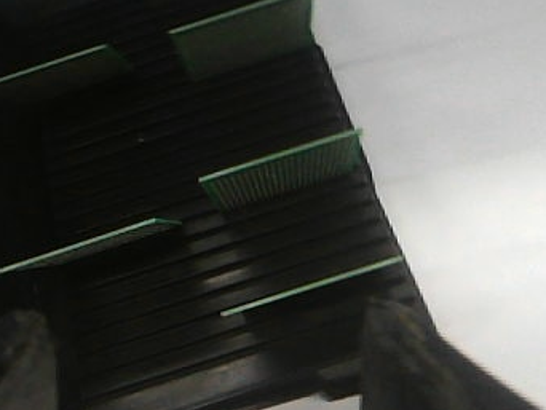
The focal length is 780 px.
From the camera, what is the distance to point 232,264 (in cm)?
33.4

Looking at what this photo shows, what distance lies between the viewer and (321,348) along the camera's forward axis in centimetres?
31.4

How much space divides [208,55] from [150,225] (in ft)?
0.283

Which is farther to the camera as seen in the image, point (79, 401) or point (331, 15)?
point (331, 15)

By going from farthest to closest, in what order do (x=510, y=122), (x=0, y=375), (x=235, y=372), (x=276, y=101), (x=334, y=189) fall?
(x=510, y=122) → (x=276, y=101) → (x=334, y=189) → (x=235, y=372) → (x=0, y=375)

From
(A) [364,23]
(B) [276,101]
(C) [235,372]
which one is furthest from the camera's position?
(A) [364,23]

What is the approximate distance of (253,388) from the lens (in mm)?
310

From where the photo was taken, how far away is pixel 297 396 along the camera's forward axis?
1.042 feet

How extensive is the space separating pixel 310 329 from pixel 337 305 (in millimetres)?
15

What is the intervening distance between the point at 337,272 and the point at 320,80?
0.097 m

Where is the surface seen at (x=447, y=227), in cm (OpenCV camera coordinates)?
(8.0, 1.0, 37.4)

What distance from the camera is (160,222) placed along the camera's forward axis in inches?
11.95

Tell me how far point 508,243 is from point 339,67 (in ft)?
0.405

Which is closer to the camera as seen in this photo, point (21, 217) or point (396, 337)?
point (396, 337)

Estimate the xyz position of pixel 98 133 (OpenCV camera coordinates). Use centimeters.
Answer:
(-8.3, -3.4, 36.7)

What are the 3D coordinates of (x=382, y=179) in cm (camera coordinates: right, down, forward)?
(5.2, -1.2, 38.7)

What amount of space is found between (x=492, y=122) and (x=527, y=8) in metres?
0.075

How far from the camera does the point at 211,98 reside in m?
0.371

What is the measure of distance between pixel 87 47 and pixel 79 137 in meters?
0.050

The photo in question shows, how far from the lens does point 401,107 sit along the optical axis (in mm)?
405

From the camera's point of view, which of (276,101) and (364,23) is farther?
(364,23)

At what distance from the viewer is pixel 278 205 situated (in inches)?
13.47

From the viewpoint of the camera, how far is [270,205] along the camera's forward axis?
0.342 m
